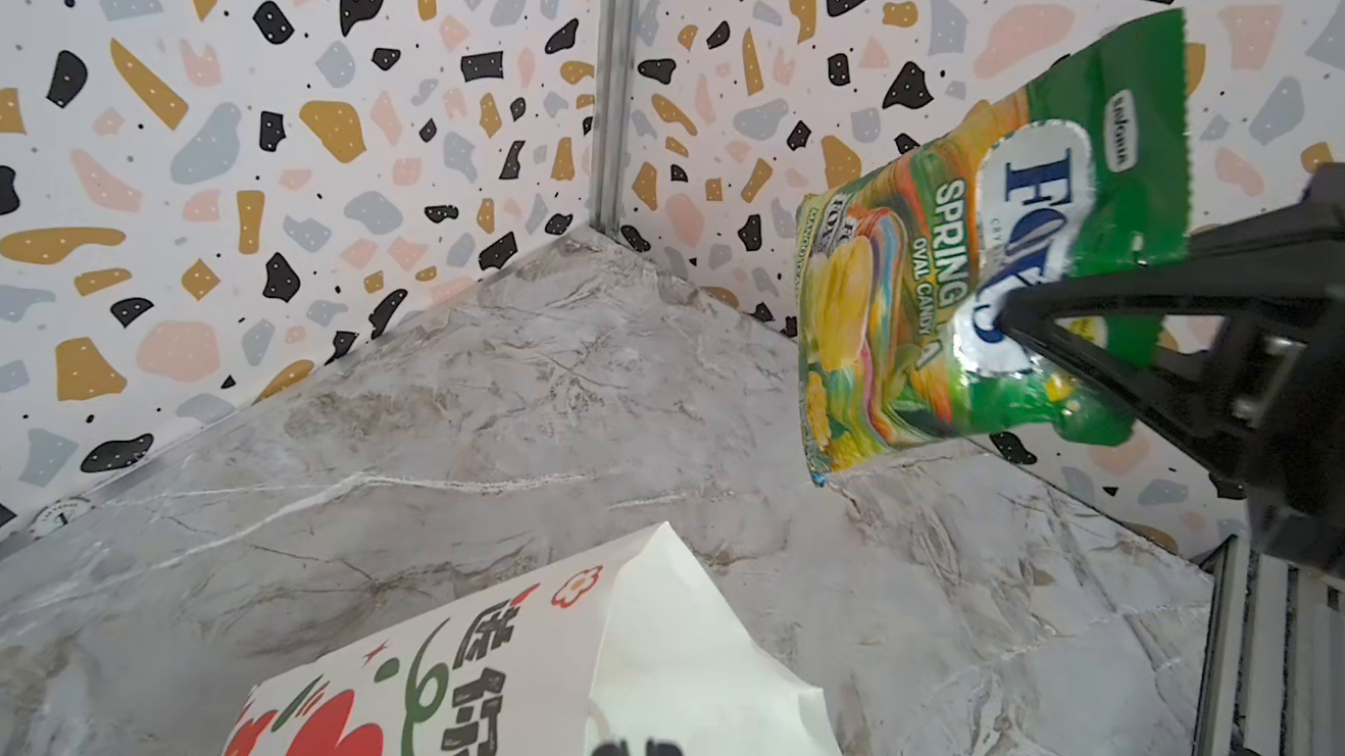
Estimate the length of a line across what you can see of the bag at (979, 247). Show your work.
Actual size ≈ 13.5 cm
Edges: (797, 271), (1187, 221)
Apparent size = sqrt((1187 - 797)^2 + (271 - 221)^2) = 393 px
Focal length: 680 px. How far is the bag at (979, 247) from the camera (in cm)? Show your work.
Depth = focal length * actual size / apparent size = 680 * 13.5 / 393 = 23.4 cm
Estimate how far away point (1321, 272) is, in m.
0.170
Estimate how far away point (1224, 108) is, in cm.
50.6
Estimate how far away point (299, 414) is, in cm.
58.7
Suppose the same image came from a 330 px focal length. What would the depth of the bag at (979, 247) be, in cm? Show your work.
Depth = focal length * actual size / apparent size = 330 * 13.5 / 393 = 11.3 cm
